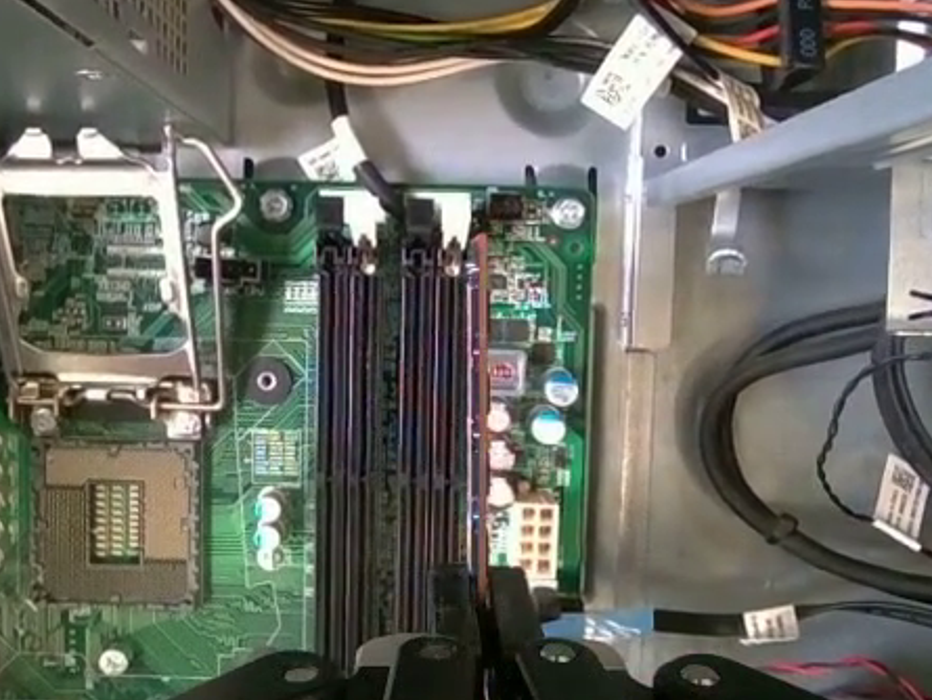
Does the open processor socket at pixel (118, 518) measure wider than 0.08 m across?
nope

